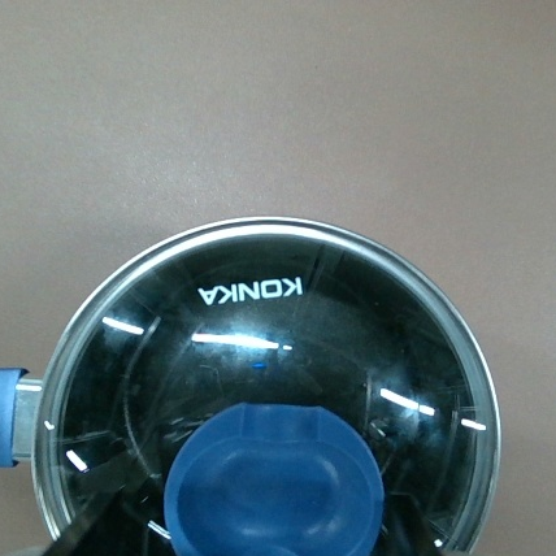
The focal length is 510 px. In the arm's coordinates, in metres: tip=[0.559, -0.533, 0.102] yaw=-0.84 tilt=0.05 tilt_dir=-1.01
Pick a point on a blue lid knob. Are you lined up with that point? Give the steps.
Blue lid knob: pixel (274, 500)
Spot straight below the gripper: (255, 507)
Gap right in the image ≈ 0.006 m
Gap up in the image ≈ 0.015 m
Image right, in the arm's axes = (cos(yaw), sin(yaw)) = (cos(-0.84), sin(-0.84)) = (0.667, -0.745)
Image up, in the arm's axes = (-sin(yaw), cos(yaw)) = (0.745, 0.667)
Move = gap right · image right + gap up · image up = 0.006 · (0.667, -0.745) + 0.015 · (0.745, 0.667) = (0.015, 0.006) m
Target = tip + move = (0.559, -0.533) + (0.015, 0.006) = (0.574, -0.527) m
Distance to move = √(0.015² + 0.006²) = 0.016 m
Lined up (within 0.02 m)? 0.016 < 0.02, so yes
